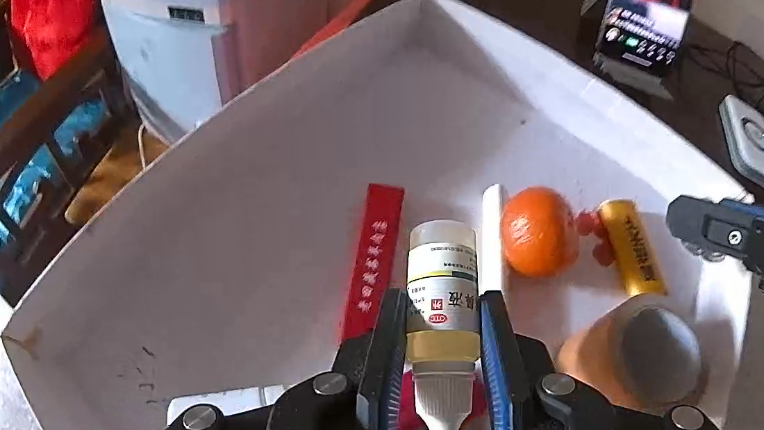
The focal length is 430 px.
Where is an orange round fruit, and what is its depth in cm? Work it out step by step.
Position in the image: (540, 237)
Edges: (526, 189), (549, 276)
Size in pixels = sqrt((549 - 526)^2 + (276 - 189)^2) = 90 px
True size: about 3.9 cm
Depth = focal length * true size / size in pixels = 430 * 3.9 / 90 = 18.6 cm
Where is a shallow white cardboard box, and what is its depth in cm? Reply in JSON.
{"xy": [211, 278], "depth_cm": 16.6}
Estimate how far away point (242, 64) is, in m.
0.467
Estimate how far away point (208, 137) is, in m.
0.167
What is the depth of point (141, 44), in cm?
44.7
